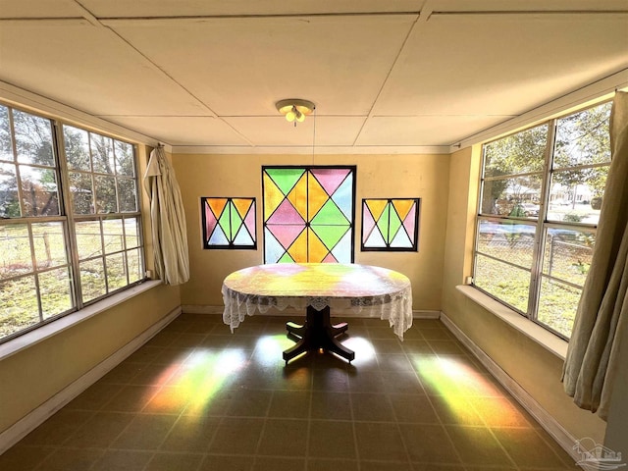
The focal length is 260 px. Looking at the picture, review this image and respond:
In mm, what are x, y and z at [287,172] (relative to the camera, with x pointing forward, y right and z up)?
(3271, -329, 800)

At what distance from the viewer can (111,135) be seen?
242cm

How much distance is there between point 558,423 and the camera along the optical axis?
162 cm

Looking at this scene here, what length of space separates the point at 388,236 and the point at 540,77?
7.04 feet

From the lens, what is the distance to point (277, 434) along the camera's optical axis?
5.44 ft

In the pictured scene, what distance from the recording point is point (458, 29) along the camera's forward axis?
99 cm

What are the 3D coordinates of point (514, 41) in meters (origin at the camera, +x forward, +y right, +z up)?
(1.06, 0.82, 0.79)

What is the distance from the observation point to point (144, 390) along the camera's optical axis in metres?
2.04

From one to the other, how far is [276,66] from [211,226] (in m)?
2.52

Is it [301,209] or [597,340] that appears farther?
[301,209]

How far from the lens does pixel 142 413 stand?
180 centimetres

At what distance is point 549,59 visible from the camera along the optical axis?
46.9 inches

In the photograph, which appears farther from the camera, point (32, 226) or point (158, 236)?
point (158, 236)

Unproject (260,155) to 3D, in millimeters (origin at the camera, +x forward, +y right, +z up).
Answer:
(3203, -662, 990)

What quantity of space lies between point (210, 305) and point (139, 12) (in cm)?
318

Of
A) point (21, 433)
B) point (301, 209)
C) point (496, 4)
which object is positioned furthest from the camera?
point (301, 209)

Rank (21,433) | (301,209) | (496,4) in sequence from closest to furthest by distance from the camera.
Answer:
(496,4) < (21,433) < (301,209)

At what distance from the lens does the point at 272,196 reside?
3.30 meters

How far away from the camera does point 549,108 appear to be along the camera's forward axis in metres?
1.72

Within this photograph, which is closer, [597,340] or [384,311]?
[597,340]

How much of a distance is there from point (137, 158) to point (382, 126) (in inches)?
98.5

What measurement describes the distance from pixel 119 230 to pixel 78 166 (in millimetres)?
665

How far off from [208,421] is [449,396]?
5.81ft
